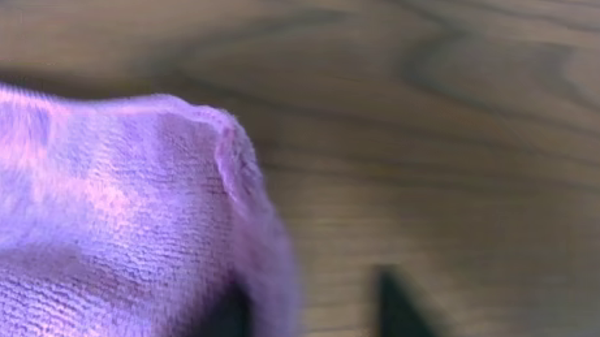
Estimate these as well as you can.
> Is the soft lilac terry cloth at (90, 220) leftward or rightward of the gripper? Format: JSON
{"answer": "left"}
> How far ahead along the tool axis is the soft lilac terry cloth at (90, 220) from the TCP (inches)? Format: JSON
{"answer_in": 3}
